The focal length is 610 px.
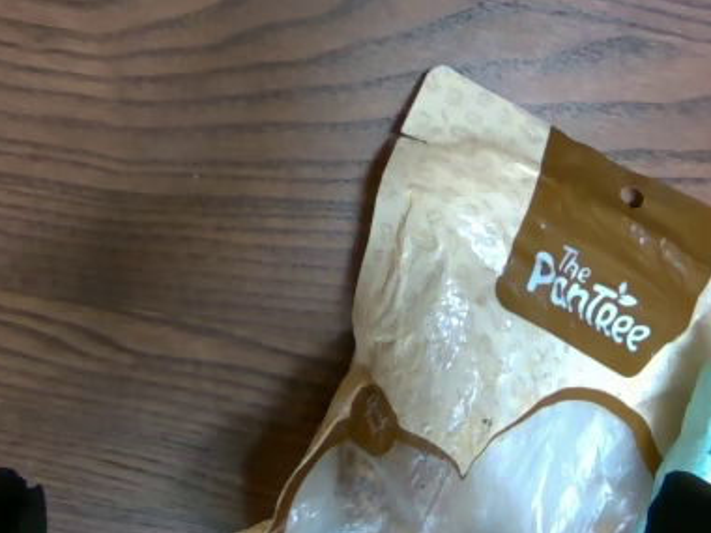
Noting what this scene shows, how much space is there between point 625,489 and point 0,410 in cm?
22.0

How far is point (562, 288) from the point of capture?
0.186 meters

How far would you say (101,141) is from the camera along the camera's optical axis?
0.198 meters

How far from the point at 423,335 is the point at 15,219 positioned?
0.463 feet

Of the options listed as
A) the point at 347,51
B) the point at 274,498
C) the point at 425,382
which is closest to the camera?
the point at 425,382

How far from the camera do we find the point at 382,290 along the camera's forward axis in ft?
0.598

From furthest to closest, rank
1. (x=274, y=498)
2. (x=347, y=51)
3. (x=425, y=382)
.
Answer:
(x=274, y=498) > (x=347, y=51) > (x=425, y=382)

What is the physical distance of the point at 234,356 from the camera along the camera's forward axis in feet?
0.690

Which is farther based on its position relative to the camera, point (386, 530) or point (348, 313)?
point (348, 313)

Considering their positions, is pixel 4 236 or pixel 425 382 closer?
pixel 425 382

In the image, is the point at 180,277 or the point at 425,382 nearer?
the point at 425,382

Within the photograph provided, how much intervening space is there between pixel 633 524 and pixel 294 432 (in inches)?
4.68

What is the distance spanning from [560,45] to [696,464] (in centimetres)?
13.8

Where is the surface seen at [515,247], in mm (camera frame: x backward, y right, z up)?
(-182, 47, 5)

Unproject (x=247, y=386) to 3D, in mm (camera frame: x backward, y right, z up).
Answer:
(-212, -38, -42)

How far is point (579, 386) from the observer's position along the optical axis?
0.638 ft

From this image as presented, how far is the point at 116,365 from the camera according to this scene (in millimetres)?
209

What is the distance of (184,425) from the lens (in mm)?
213

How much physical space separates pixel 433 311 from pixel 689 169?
0.105m

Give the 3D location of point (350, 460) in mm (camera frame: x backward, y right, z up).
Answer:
(-186, -2, -60)

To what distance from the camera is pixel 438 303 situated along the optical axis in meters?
0.177

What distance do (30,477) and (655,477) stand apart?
22.2 centimetres

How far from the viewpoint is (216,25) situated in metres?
0.195
